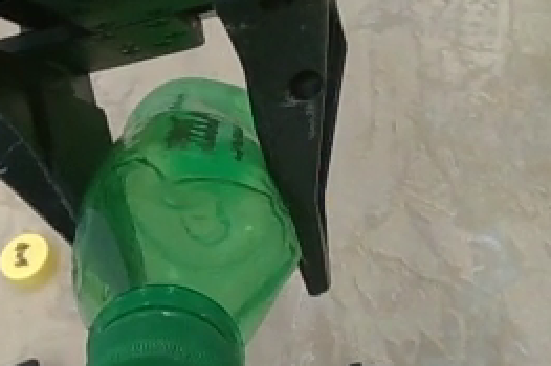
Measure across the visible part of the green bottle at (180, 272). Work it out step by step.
True size ≈ 5.0 cm
Edge pixels: (78, 230), (268, 308)
Size in the image = √((268 - 78)² + (308 - 230)²) = 205 px
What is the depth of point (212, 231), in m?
0.183
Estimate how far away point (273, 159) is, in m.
0.205
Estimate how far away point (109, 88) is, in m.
0.500
